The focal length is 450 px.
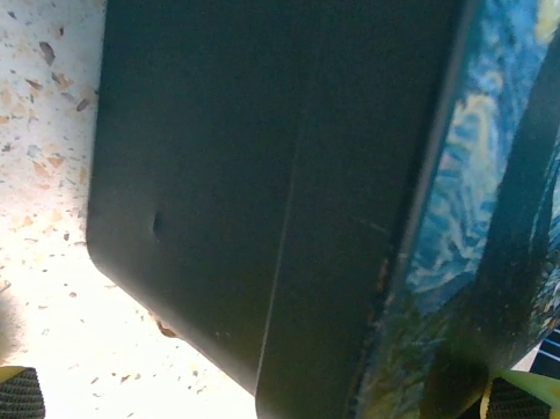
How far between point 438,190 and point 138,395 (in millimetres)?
110

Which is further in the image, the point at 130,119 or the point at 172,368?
the point at 172,368

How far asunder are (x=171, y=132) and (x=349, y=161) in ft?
0.119

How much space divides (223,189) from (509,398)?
0.068m

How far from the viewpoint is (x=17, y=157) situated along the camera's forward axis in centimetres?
8.5

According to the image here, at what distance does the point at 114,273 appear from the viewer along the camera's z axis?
9.3 centimetres

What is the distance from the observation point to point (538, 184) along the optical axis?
72mm

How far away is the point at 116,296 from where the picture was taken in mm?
110

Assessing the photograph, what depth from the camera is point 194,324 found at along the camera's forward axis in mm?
74

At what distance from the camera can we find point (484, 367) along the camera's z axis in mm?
86

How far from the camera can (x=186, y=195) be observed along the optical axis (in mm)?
73

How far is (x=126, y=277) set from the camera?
0.292 feet

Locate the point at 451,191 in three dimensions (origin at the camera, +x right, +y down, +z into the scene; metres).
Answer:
(0.019, -0.002, 0.050)

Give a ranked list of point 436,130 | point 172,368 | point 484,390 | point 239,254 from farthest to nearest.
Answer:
1. point 172,368
2. point 484,390
3. point 239,254
4. point 436,130

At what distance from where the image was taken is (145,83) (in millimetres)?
80

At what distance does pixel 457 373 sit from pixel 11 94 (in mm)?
93

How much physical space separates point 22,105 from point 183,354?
0.083 m

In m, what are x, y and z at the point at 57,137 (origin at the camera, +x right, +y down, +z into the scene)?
(-0.045, -0.015, 0.089)

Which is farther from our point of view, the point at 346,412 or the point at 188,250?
the point at 188,250

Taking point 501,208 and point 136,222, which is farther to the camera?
point 136,222

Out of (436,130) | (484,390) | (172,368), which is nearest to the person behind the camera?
(436,130)

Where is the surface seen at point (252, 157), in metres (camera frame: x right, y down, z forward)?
(-0.004, -0.007, 0.062)
